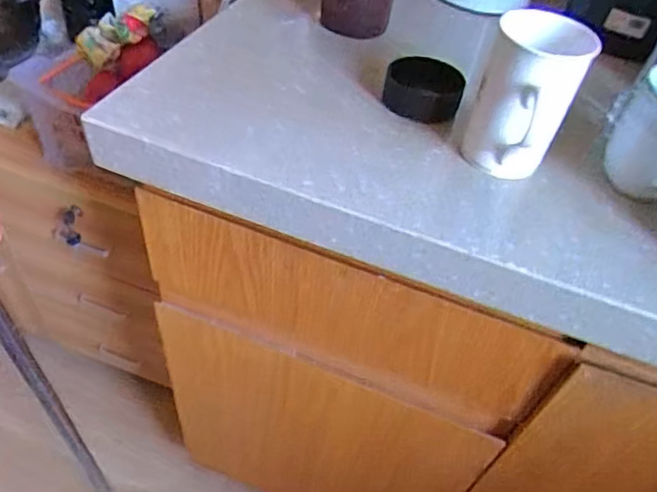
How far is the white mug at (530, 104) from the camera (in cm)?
42.9
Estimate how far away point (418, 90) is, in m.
0.499
